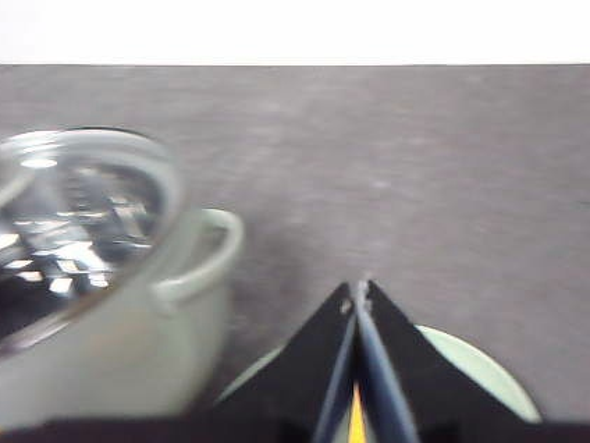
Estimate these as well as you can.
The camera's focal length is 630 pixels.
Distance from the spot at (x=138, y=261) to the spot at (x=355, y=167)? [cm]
33.3 cm
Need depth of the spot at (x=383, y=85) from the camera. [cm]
77.9 cm
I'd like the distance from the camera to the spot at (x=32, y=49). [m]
1.068 m
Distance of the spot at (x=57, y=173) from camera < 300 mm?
no
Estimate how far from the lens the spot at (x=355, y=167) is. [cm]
63.9 cm
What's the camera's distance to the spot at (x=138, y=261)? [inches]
13.7 in
